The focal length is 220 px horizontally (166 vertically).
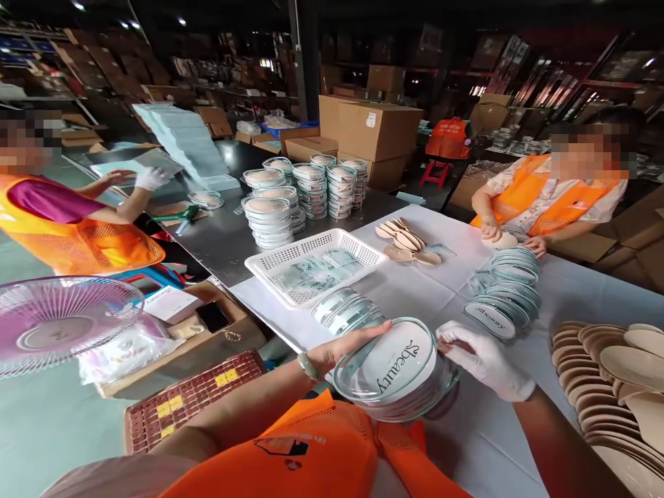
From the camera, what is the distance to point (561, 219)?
0.830 metres

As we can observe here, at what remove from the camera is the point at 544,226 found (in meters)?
0.882

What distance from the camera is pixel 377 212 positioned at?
1.492m

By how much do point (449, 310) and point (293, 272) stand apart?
1.915 feet

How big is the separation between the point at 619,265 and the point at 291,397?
2860mm

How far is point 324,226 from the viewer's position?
1.316 m

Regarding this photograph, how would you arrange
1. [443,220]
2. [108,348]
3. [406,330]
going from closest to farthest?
[406,330], [108,348], [443,220]

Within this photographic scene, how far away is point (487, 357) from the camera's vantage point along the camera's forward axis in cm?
24.6

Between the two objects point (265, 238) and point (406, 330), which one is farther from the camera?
point (265, 238)

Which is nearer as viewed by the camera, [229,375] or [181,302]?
[229,375]

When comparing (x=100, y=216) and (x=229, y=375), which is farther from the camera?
(x=100, y=216)

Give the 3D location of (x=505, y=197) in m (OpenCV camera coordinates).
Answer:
(0.795, -0.314, 0.906)

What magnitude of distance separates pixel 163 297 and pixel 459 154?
3.212m

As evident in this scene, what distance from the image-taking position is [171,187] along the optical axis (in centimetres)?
168.0

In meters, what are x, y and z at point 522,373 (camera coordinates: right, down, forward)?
(0.235, 0.205, 0.237)

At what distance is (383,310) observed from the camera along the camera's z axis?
2.326 feet

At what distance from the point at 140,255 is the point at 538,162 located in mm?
2061

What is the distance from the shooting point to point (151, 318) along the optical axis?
1.031 m

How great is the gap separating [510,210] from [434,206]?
191.5 centimetres

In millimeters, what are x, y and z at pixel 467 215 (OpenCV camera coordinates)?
(1511, -497, 2260)

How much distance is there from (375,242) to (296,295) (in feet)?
1.510

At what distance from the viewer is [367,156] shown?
2274 millimetres

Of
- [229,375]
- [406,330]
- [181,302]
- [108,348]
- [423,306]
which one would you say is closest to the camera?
[406,330]
